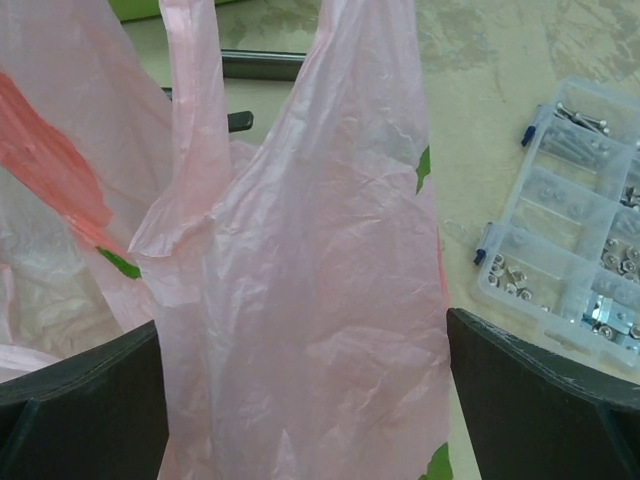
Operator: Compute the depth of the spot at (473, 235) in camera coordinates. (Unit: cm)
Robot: I'd estimate 33.9 centimetres.
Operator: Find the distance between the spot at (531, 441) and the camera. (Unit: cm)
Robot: Estimated at 8.8 centimetres.
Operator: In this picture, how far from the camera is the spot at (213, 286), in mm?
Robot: It's 110 millimetres away.
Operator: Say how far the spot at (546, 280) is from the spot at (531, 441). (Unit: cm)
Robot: Best guess: 26.7 centimetres.
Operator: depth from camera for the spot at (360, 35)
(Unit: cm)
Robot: It's 12.0 centimetres away.
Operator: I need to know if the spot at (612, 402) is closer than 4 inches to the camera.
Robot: yes
